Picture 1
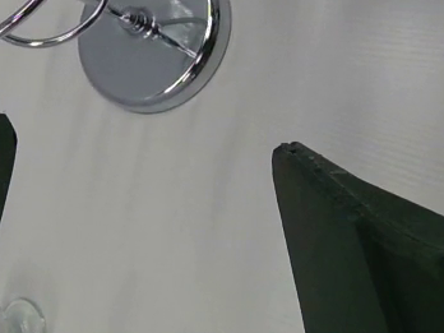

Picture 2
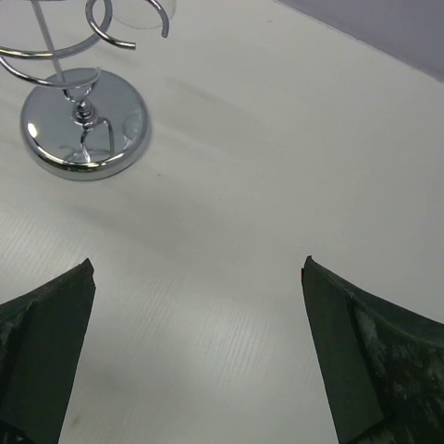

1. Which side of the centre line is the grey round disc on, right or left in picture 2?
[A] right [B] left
B
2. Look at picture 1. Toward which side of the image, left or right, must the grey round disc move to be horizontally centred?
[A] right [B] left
A
